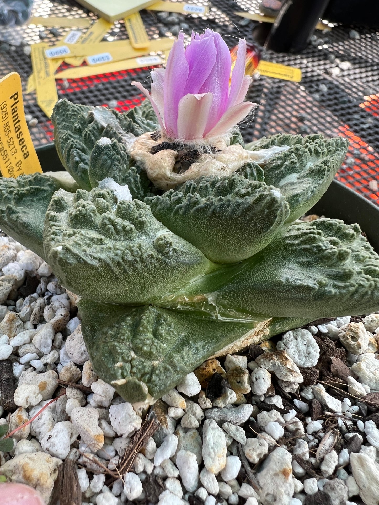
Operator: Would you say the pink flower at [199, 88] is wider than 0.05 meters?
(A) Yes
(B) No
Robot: (B)
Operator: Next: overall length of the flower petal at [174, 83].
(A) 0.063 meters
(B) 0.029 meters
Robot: (B)
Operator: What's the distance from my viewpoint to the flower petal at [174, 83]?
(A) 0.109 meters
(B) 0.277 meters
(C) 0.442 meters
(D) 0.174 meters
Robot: (D)
